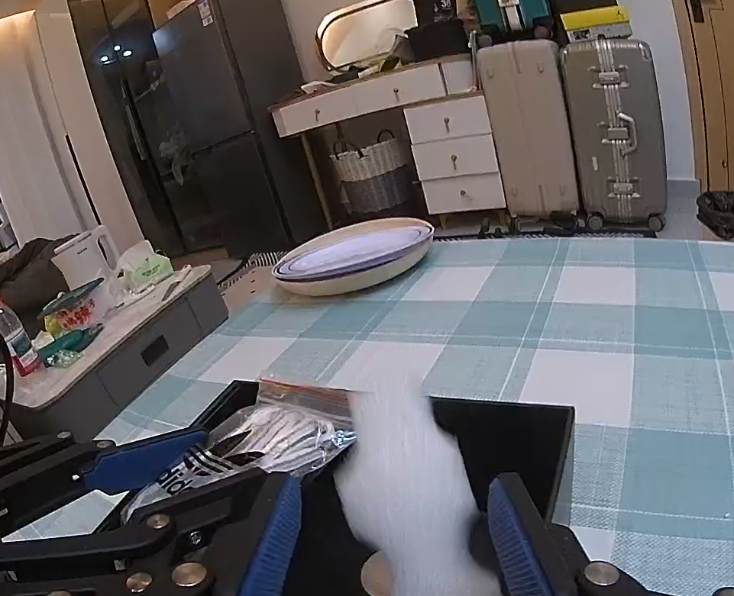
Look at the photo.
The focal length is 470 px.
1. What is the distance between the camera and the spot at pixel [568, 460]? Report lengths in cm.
Depth: 14.5cm.
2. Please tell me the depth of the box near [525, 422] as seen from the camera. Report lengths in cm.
It's 16.6cm away.
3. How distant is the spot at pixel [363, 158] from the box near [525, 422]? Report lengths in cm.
About 195.5cm.
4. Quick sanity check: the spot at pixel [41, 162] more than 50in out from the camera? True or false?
True.
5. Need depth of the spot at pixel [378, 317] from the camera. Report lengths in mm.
The camera is 442mm from the spot at pixel [378, 317].
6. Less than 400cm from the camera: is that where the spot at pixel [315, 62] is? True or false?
True.
